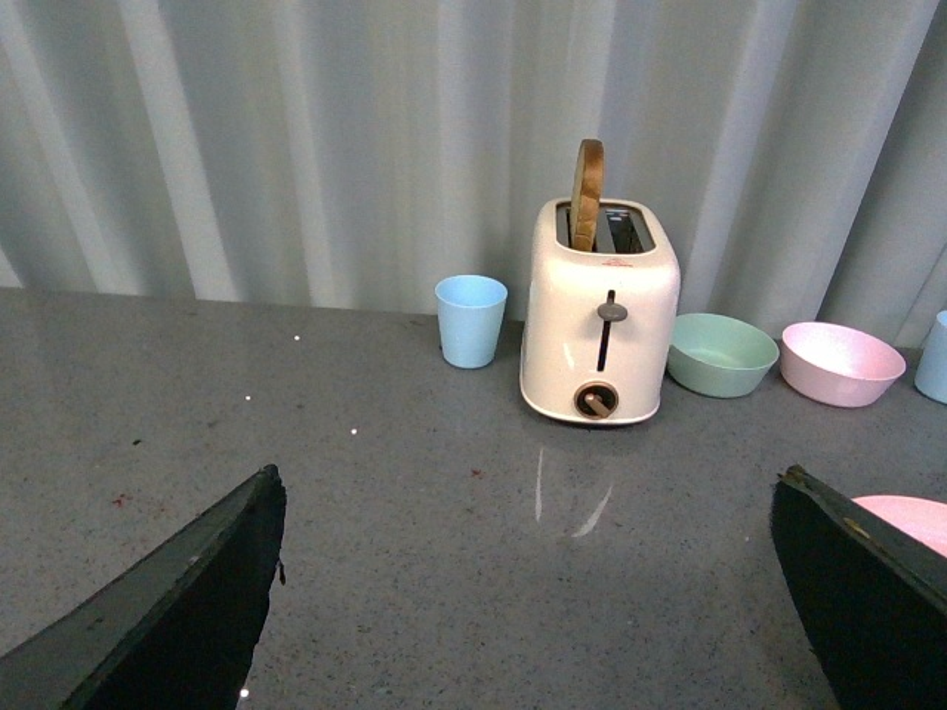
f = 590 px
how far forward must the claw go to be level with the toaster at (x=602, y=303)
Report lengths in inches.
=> 14.2 inches
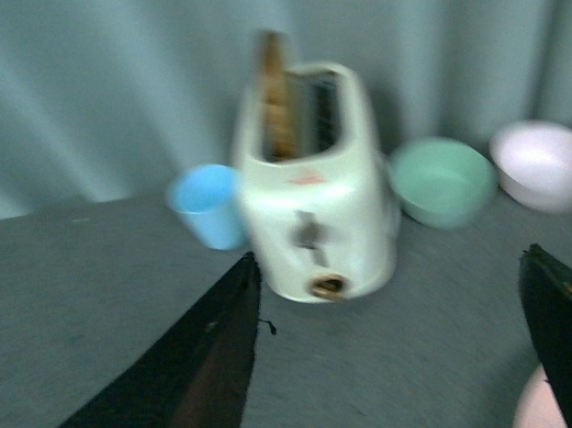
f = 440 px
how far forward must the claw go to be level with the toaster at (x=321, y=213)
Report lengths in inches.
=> 8.6 inches
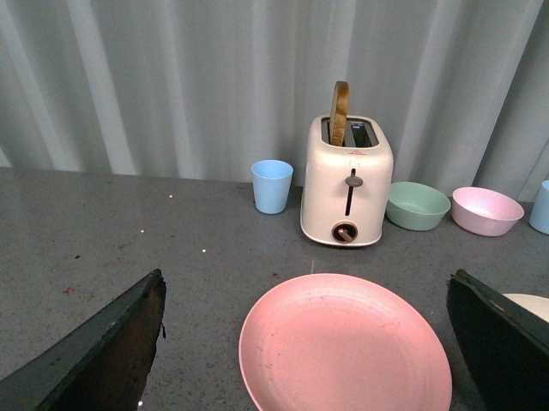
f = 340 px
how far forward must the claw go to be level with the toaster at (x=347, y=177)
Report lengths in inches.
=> 14.3 inches
